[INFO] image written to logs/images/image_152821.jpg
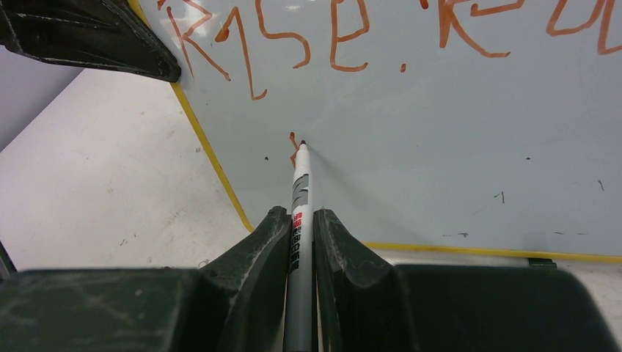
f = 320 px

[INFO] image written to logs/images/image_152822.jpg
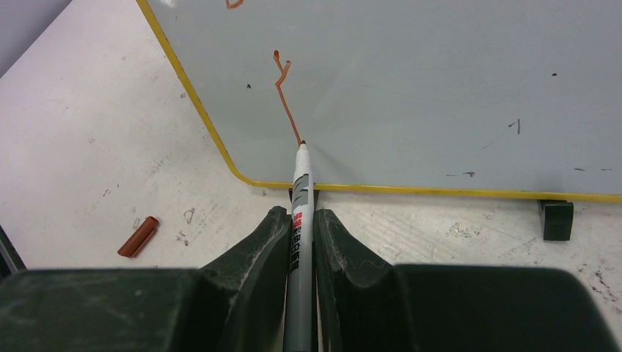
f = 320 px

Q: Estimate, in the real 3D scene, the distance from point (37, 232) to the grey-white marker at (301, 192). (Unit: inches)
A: 13.9in
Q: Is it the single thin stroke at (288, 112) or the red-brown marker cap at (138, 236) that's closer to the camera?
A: The single thin stroke
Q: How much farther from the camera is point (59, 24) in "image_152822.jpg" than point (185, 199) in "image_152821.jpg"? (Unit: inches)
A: 6.1in
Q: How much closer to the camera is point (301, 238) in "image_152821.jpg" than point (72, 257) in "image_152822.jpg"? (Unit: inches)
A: 7.5in
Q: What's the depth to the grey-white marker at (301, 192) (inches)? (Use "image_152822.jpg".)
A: 5.9in
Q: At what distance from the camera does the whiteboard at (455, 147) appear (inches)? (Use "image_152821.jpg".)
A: 6.8in
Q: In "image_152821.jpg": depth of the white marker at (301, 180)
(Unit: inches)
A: 6.2in
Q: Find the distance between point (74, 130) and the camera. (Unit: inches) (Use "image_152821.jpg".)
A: 19.0in
